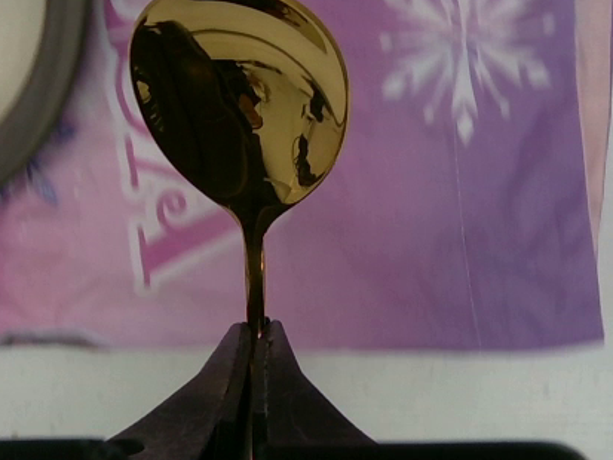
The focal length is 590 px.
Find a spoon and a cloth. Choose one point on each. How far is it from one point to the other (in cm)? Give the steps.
Spoon: pixel (238, 73), depth ≈ 11.5 cm
Cloth: pixel (446, 236), depth ≈ 24.6 cm
Gap in the image plane ≈ 8.3 cm
Depth gap = 24.6 - 11.5 = 13.1 cm
Total distance = √(gap in the image plane² + depth gap²) = √(8.3² + 13.1²) = 15.5 cm
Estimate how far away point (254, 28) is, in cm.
11.1
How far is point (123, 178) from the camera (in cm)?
26.9
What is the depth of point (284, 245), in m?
0.259
